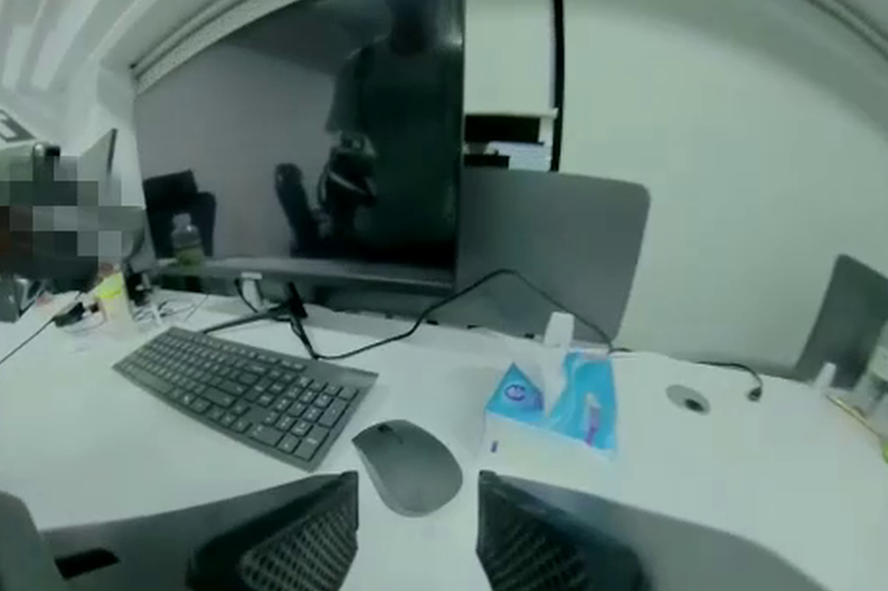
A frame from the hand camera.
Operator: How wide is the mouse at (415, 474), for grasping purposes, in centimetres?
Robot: 6.3 centimetres
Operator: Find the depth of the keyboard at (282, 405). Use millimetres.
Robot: 275 millimetres
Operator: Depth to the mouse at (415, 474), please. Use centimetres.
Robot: 20.3 centimetres
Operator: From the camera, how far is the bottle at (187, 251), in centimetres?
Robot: 42.9 centimetres
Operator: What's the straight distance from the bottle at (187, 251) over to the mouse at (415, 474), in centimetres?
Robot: 53.2 centimetres
